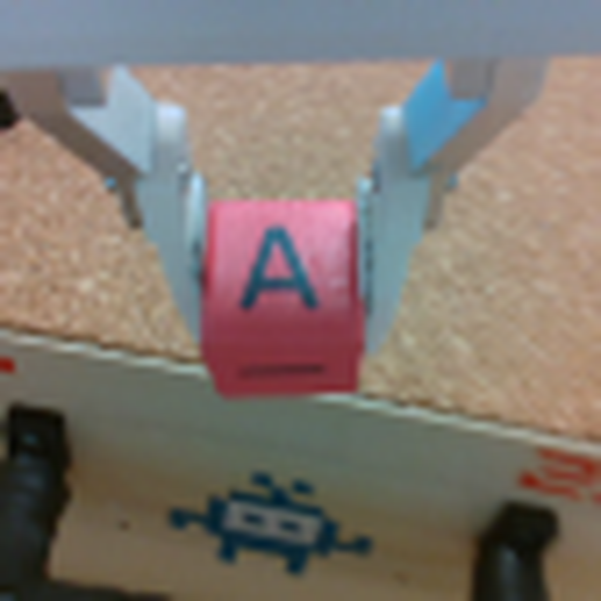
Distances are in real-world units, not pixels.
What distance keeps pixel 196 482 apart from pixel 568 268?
7.11 inches

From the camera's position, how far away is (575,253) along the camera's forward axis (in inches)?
12.96

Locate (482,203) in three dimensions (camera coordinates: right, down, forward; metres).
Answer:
(0.079, -0.044, 0.342)

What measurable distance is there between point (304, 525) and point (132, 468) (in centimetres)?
7.8

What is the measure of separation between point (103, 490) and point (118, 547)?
0.049m

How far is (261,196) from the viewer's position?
1.059 ft

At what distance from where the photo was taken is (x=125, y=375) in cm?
26.3

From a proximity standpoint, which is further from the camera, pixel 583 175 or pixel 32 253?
pixel 583 175

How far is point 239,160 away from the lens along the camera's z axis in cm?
33.7

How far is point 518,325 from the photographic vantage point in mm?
293

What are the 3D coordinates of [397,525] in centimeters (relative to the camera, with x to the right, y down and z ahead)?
(3.7, 9.4, 31.7)

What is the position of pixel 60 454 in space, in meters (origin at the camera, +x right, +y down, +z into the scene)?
(-0.095, 0.059, 0.292)

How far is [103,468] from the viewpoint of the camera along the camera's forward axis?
0.311 m

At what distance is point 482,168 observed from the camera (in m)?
0.361

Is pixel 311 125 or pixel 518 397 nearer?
pixel 518 397

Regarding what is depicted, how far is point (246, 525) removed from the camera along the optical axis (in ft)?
1.091

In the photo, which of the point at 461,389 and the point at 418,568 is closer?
the point at 461,389

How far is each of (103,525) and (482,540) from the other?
16.9 cm

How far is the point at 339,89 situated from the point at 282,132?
0.053m

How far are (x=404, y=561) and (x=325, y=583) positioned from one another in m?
0.045

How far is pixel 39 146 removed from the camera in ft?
1.045
